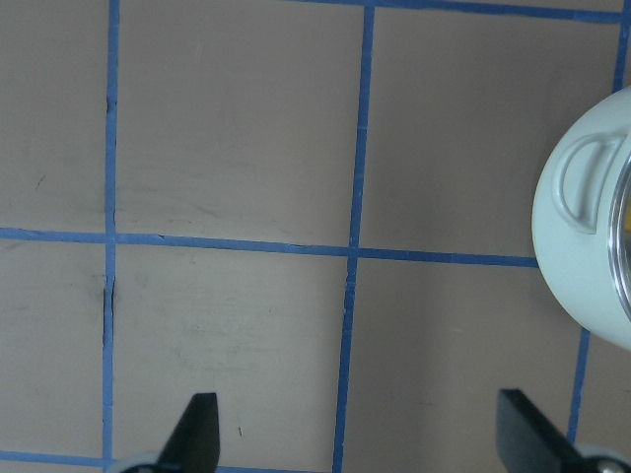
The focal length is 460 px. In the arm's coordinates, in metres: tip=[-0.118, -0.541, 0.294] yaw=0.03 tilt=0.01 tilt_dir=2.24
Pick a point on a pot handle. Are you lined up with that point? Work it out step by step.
Pot handle: at (609, 142)
Going straight down, the gripper lands at: (333, 267)
Offset right in the picture ≈ 0.202 m
Offset up in the picture ≈ 0.109 m
Picture right, in the arm's axes = (cos(yaw), sin(yaw)) = (cos(0.03), sin(0.03)) = (1.000, 0.030)
Picture up, in the arm's axes = (-sin(yaw), cos(yaw)) = (-0.030, 1.000)
Move = offset right × picture right + offset up × picture up = 0.202 × (1.000, 0.030) + 0.109 × (-0.030, 1.000) = (0.199, 0.115) m
Goal = tip + move = (-0.118, -0.541) + (0.199, 0.115) = (0.081, -0.426) m
Distance to move = √(0.199² + 0.115²) = 0.230 m
Lined up (within 0.02 m)? 0.230 ≥ 0.02, so no
